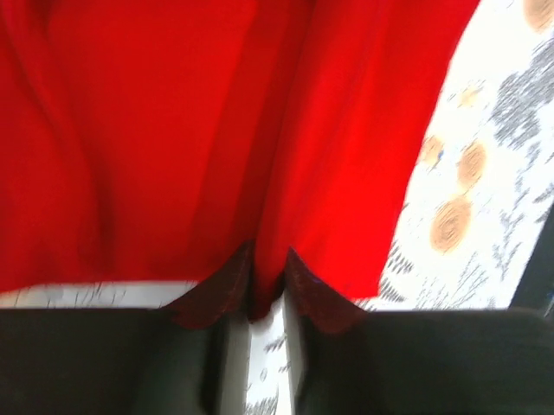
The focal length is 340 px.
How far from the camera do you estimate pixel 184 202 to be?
132mm

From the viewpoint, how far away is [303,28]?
13.2 cm

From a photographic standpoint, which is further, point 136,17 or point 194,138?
point 194,138

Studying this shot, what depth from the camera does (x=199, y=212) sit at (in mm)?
136

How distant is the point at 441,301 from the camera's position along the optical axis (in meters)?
0.238

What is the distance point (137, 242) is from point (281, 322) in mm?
89

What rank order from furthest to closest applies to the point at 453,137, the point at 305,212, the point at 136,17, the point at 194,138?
1. the point at 453,137
2. the point at 305,212
3. the point at 194,138
4. the point at 136,17

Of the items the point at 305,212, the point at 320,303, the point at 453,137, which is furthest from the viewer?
the point at 453,137

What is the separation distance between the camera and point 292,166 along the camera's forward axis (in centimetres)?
14.0

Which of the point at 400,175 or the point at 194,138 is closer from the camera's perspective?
the point at 194,138

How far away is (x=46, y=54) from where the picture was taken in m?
0.100

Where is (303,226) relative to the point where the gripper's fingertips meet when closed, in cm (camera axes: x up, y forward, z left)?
(1.1, 0.2, -1.6)

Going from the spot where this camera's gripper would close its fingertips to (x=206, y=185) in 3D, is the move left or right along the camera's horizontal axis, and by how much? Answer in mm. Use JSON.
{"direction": "left", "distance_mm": 24}

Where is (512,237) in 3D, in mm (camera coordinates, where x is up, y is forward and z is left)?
(-20, 255, -184)

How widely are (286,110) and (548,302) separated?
33.5cm

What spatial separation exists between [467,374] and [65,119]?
0.121 meters

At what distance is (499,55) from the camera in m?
0.194

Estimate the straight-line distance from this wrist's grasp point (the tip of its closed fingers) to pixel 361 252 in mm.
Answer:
57

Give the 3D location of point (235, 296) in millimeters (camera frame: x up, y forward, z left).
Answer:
(-22, 86, 9)

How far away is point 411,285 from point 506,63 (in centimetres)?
14.6

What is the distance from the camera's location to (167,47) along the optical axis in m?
0.115

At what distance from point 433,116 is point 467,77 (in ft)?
0.104

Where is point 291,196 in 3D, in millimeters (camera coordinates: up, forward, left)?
(6, 144, -9)

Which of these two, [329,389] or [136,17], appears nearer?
[329,389]

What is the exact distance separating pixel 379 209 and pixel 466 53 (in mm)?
99

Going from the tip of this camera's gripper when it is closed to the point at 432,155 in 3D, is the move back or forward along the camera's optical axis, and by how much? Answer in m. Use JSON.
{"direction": "forward", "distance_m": 0.044}

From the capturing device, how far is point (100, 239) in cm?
12.3
